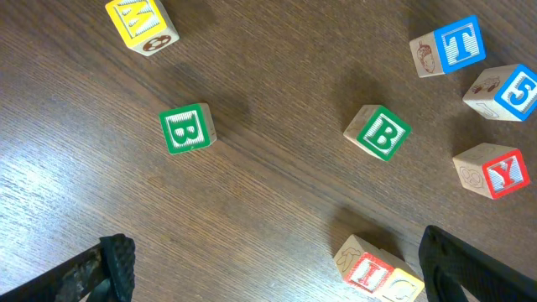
The scene depth at the wooden cube near (489, 164) is 199 mm.
From the hand's current position, the wooden cube near (489, 164) is to the right.
